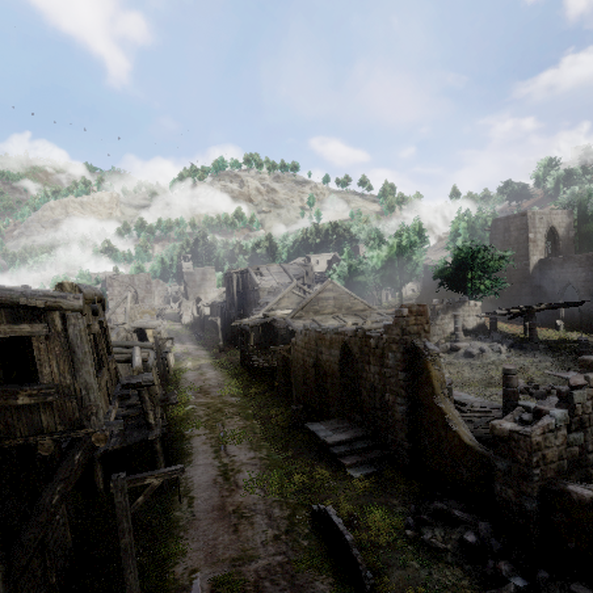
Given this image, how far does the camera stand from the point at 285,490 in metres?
16.0

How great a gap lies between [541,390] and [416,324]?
36.5 ft

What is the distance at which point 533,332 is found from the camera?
3082 cm

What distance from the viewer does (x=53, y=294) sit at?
792 centimetres

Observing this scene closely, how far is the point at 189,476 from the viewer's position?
1740 cm

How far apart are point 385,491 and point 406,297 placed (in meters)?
49.1

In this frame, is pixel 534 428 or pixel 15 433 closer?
pixel 15 433

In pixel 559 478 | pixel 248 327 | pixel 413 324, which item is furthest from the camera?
pixel 248 327

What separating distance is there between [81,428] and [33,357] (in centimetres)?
488

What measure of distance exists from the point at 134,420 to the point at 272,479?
7196mm

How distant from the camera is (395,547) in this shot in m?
12.6

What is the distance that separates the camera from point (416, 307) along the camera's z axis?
55.0 feet

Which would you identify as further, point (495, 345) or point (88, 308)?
point (495, 345)

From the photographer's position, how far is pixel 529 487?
11549 mm

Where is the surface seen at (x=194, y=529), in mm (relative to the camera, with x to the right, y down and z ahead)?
(-3507, 8014, 13688)

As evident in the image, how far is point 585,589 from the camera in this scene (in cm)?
997

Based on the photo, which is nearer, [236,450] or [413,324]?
[413,324]

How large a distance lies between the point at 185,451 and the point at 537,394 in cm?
1881

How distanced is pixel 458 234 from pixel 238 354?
39.7m

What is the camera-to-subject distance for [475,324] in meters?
36.8

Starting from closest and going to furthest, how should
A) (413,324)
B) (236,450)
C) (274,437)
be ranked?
1. (413,324)
2. (236,450)
3. (274,437)

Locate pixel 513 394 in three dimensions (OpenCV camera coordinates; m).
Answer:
(8.07, 3.71, 15.91)

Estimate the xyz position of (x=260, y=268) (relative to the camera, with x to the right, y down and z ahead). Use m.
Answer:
(-5.04, -3.64, 57.25)
